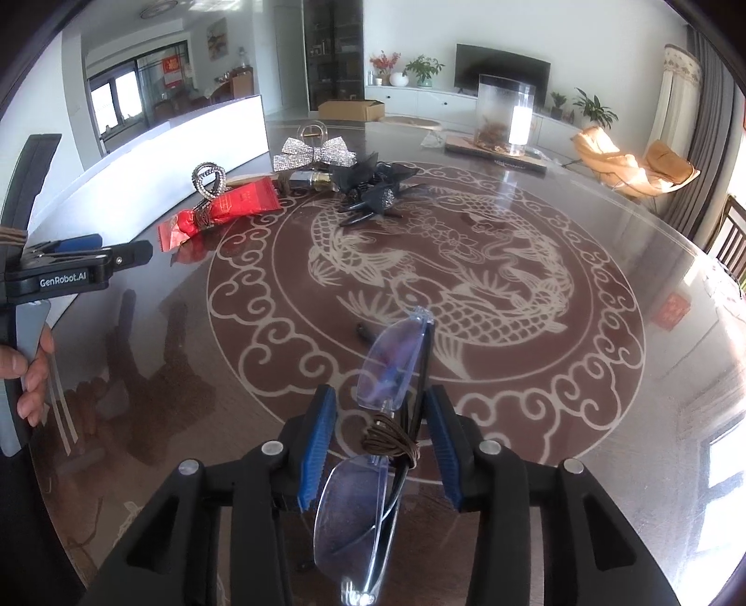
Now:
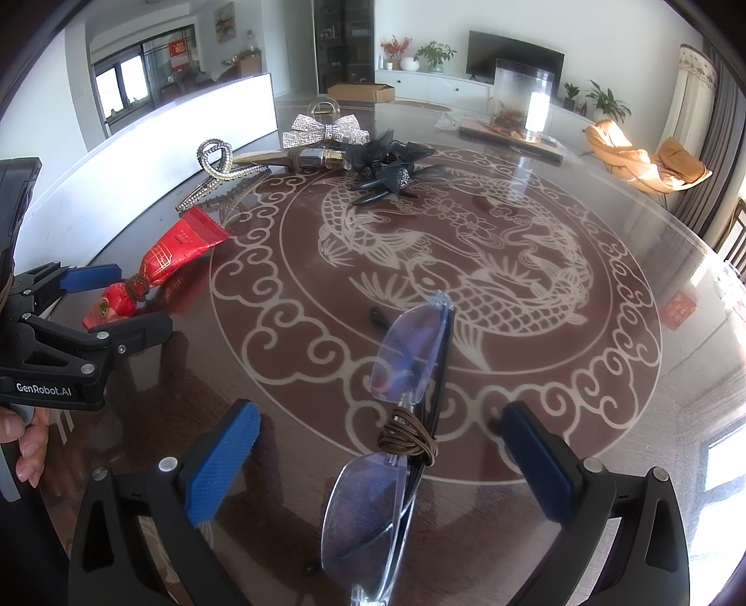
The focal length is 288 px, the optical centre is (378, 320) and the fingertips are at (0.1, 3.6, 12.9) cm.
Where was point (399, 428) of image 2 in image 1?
[380, 431]
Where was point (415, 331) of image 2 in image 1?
[399, 345]
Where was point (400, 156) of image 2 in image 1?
[385, 177]
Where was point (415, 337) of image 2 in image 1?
[399, 350]
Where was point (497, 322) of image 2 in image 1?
[476, 334]
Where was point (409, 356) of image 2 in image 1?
[393, 367]
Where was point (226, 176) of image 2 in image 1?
[220, 199]
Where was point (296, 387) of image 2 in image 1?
[289, 398]
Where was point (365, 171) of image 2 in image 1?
[351, 193]
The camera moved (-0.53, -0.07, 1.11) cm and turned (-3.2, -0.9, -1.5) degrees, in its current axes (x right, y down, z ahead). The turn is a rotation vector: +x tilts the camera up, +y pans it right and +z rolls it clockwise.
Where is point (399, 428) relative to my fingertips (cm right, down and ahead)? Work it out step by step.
In image 1: (380, 431)
Lens distortion: small
With the camera's turn undone = (380, 431) rotated by (3.2, 0.9, 1.5) degrees = (382, 413)
Disparity in x = 382 - 399 = -17 px
Pixels from centre = 382 - 378 = 4 px
Depth = (focal length * move right - pixels from centre * move ahead) / disparity = (288 * (-0.53) - 4 * 1.11) / (-17) = (-152.64 - 4.44) / (-17) = -157.08 / (-17) = 9.2 cm
Right of the camera: about 0.7 cm
Down from the camera: about 3.7 cm
Offset = (right, down, depth) - fingertips = (0.7, 3.7, 9.2) - (0.1, 3.6, 12.9) = (0.6, 0.1, -3.7) cm
Would the fingertips close on that exact spot? maybe
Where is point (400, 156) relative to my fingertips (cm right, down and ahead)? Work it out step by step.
In image 1: (385, 177)
Lens distortion: too large to triangulate
Depth: about 21.3 cm
Right of the camera: about 1.9 cm
Down from the camera: about -13.8 cm
Offset = (right, down, depth) - fingertips = (1.9, -13.8, 21.3) - (0.1, 3.6, 12.9) = (1.8, -17.4, 8.4) cm
Would the fingertips close on that exact spot? no
